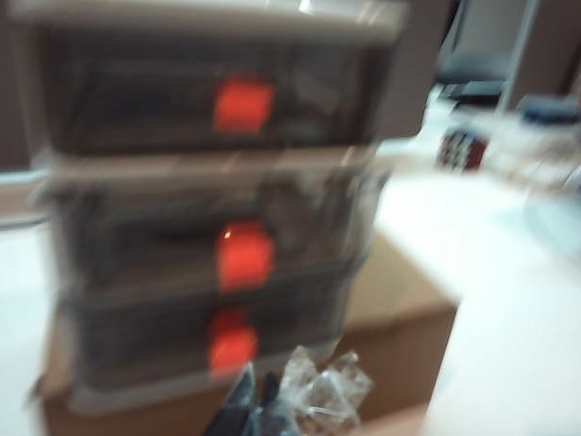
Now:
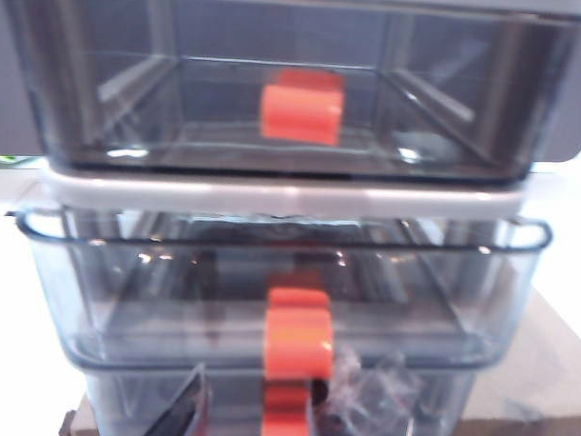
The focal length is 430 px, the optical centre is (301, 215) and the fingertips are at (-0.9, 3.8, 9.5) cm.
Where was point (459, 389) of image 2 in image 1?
[341, 298]
